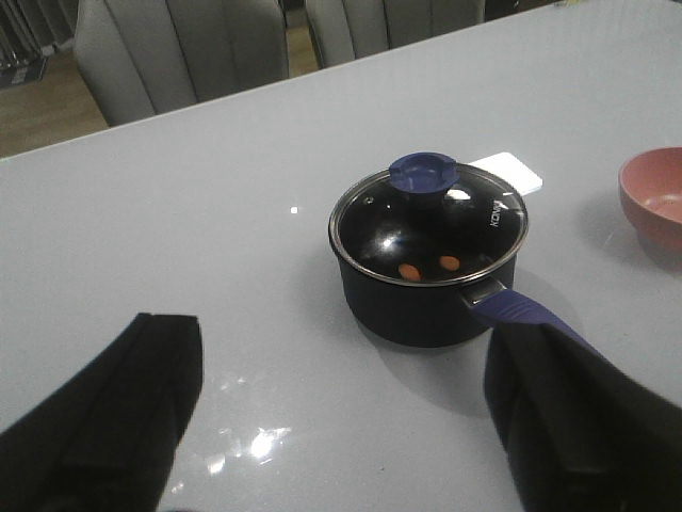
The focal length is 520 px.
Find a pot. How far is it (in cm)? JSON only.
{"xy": [410, 285], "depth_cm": 40.5}
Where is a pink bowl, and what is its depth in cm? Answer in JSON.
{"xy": [650, 178], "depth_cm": 56.2}
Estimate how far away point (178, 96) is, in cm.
138.9
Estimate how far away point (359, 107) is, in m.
0.844
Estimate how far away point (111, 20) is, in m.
1.235
